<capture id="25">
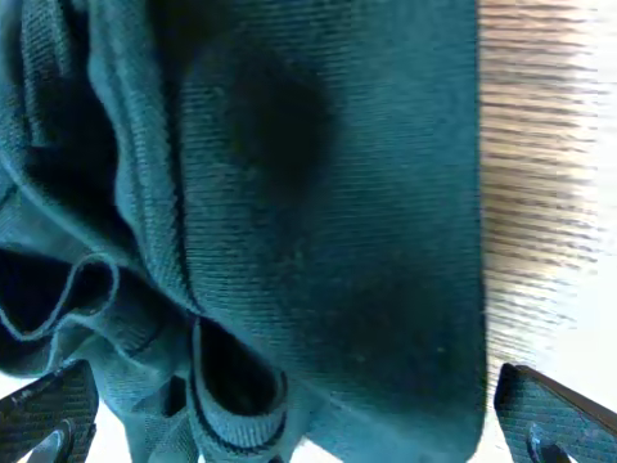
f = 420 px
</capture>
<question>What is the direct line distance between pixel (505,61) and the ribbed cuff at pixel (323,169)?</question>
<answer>49 mm</answer>
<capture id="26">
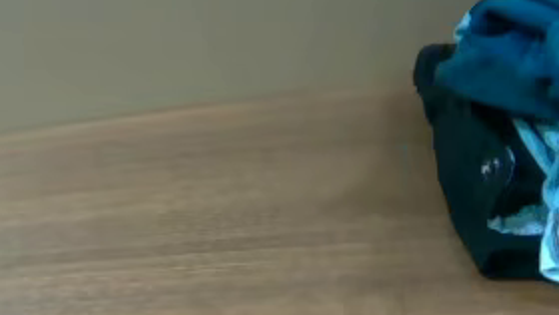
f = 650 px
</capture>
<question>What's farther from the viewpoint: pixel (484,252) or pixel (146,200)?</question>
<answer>Pixel (146,200)</answer>
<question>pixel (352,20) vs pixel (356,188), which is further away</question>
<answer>Pixel (352,20)</answer>
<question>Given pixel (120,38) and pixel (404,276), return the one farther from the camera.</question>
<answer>Pixel (120,38)</answer>
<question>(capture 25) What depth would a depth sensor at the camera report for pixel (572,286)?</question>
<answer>101 mm</answer>
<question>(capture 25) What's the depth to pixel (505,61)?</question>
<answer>89 mm</answer>
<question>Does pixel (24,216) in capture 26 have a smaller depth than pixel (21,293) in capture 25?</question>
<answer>No</answer>
